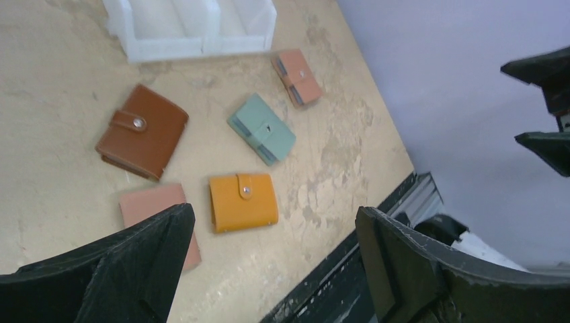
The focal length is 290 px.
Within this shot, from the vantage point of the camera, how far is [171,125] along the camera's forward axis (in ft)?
1.28

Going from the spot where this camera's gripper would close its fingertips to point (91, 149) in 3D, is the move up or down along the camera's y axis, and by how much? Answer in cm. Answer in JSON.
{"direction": "up", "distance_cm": 4.1}

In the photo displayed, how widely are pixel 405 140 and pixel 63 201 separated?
75.1 cm

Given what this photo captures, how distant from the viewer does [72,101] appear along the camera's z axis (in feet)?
1.12

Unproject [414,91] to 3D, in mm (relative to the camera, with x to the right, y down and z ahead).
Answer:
(331, -188, 760)

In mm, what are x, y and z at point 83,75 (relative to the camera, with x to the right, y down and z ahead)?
(-256, -109, 356)

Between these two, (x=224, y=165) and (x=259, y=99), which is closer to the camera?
(x=224, y=165)

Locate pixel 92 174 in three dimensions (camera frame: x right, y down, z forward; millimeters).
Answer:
(-230, 14, 337)

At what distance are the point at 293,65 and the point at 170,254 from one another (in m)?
0.49

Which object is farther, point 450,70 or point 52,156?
point 450,70

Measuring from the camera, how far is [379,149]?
70.8 centimetres

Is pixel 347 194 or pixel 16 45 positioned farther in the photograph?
pixel 347 194

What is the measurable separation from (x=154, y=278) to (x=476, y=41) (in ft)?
2.51

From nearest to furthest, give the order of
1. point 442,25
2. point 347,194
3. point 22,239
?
1. point 22,239
2. point 347,194
3. point 442,25

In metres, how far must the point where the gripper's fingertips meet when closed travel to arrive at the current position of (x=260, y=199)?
0.30

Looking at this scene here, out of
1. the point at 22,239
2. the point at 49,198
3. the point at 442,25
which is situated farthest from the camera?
the point at 442,25

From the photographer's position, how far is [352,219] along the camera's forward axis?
1.929 feet

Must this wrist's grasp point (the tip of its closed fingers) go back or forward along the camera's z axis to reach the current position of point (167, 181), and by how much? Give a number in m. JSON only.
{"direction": "forward", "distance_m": 0.238}

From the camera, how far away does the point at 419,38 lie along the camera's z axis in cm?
70.5

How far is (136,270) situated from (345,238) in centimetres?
50.9

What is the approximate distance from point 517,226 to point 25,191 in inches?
37.22

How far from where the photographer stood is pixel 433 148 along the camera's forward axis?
2.565 feet

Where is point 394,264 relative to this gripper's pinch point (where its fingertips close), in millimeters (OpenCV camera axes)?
(44, 10, -50)

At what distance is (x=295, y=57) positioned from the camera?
22.10 inches

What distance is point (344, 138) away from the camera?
63.5cm

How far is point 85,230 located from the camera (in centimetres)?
32.0

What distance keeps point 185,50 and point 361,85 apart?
1.500ft
